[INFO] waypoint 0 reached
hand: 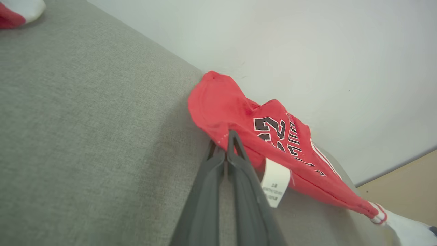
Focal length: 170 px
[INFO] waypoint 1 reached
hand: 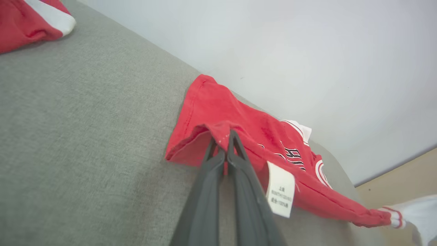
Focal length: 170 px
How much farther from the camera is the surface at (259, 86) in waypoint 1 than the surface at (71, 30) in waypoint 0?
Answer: 45.4 centimeters.
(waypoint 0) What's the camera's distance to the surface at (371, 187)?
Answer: 109.7 centimeters.
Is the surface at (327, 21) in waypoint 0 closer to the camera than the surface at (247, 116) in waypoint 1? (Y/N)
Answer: N.
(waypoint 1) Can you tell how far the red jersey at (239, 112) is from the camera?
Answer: 33.8 centimeters.
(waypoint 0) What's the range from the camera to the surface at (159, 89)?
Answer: 22.4 centimeters.
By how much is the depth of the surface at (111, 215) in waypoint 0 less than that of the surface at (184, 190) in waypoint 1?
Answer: 7.2 centimeters.
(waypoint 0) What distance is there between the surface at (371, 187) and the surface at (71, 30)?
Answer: 162.5 centimeters.
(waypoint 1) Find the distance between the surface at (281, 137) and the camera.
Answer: 38.9 centimeters.
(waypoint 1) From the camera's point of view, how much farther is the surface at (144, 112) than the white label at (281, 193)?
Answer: 10.1 centimeters.
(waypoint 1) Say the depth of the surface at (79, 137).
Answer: 15.6 centimeters.
